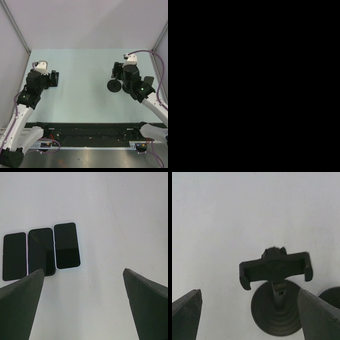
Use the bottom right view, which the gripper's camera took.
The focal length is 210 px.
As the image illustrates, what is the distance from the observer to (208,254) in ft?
1.577

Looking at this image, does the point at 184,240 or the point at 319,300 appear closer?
the point at 319,300

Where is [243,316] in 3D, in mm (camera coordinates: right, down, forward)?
(-26, 120, 411)

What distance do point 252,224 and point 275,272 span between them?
0.284 m

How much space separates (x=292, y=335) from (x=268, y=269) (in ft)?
0.694

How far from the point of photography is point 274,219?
50.1cm

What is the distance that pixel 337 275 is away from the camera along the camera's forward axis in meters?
0.426

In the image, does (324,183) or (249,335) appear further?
(324,183)

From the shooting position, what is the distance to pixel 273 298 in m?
0.412

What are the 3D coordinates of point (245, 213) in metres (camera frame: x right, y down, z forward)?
(-0.026, -0.104, 0.519)

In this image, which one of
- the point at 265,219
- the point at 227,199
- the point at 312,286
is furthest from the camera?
the point at 227,199

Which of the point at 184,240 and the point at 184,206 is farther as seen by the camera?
the point at 184,206

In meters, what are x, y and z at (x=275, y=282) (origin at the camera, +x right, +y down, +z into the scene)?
(0.026, 0.034, 0.272)

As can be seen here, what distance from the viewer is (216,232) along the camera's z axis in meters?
0.504

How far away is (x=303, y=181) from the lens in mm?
539

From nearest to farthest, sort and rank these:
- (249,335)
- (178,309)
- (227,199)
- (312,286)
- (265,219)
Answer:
(178,309) < (249,335) < (312,286) < (265,219) < (227,199)

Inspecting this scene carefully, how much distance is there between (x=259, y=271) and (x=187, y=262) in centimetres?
29.3

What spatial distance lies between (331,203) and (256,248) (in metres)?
0.207

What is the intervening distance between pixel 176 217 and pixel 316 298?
0.495m

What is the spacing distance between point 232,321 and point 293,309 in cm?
12.2

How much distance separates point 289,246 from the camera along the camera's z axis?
1.531ft

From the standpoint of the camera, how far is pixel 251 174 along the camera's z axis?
1.868ft

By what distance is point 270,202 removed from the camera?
52.3 centimetres
